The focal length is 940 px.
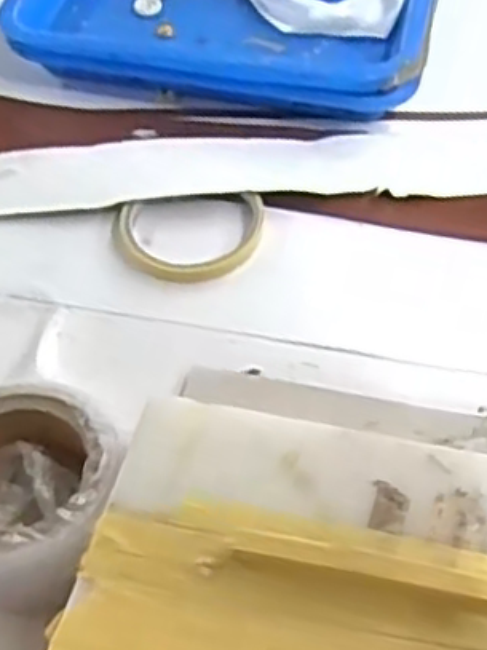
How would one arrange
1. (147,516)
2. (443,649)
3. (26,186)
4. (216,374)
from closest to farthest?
(443,649), (147,516), (216,374), (26,186)

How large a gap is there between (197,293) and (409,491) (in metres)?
0.206

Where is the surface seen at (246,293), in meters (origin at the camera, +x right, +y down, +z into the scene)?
(0.002, -0.018, 0.568)

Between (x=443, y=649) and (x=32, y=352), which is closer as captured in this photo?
(x=443, y=649)

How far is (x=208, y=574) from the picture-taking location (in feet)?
1.290

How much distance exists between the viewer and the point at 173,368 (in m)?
0.529

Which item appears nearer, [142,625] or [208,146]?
[142,625]

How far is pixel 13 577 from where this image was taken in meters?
0.421

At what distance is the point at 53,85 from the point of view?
2.246 feet

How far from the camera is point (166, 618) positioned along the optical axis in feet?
1.260

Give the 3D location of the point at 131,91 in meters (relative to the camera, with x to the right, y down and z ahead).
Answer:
(-0.075, -0.157, 0.674)

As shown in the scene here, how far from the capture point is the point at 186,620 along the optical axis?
383 millimetres

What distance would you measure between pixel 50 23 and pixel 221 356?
0.287 meters

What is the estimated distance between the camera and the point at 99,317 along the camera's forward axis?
554 mm

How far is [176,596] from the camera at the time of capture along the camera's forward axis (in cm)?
38.9

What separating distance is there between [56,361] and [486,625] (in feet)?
0.921

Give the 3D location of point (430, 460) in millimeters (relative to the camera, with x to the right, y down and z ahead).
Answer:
(85, 61, 420)

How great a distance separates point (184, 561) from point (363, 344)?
19.7 centimetres

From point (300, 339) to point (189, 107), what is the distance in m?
0.202

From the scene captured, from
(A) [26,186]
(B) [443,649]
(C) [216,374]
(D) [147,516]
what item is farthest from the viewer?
(A) [26,186]

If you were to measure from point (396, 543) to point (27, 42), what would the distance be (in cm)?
43.4

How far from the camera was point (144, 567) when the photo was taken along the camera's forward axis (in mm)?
396

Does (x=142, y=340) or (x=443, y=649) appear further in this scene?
(x=142, y=340)
